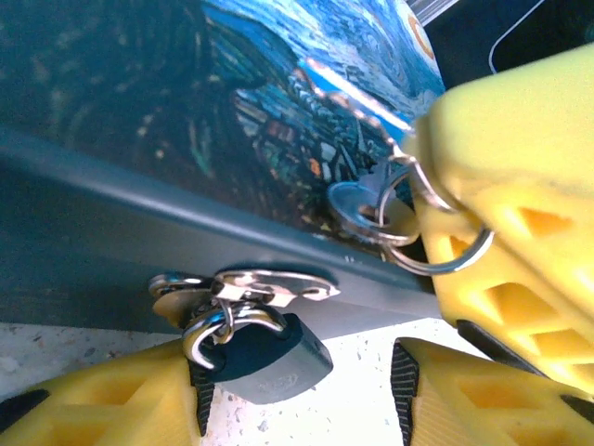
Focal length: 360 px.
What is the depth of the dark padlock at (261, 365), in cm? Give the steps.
True size ≈ 2.3 cm
Endpoints: (222, 385), (316, 338)
Size in the image = √((316 − 222)² + (385 − 338)²) = 105 px
Distance from the camera = focal length × true size / size in the image = 360 × 2.3 / 105 = 7.9 cm
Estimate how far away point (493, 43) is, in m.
0.530
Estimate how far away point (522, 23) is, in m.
0.504
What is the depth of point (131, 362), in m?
0.074
